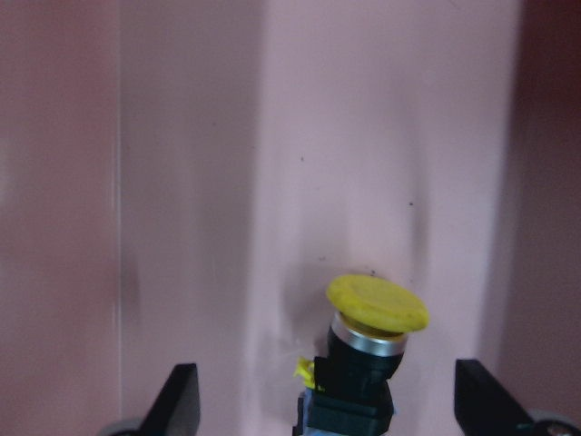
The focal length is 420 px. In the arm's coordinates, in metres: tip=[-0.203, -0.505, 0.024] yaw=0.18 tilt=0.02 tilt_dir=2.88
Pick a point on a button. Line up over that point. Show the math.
Button: pixel (369, 354)
Going straight down, the gripper lands at: (323, 366)
Offset right in the image ≈ 0.016 m
Offset up in the image ≈ 0.009 m
Image right, in the arm's axes = (cos(yaw), sin(yaw)) = (cos(0.18), sin(0.18)) = (0.984, 0.179)
Image up, in the arm's axes = (-sin(yaw), cos(yaw)) = (-0.179, 0.984)
Move = offset right × image right + offset up × image up = 0.016 × (0.984, 0.179) + 0.009 × (-0.179, 0.984) = (0.014, 0.012) m
New position = tip + move = (-0.203, -0.505) + (0.014, 0.012) = (-0.189, -0.493) m
Length of the move = √(0.014² + 0.012²) = 0.018 m
Lined up before the move (within 0.02 m)? 0.018 < 0.02, so yes
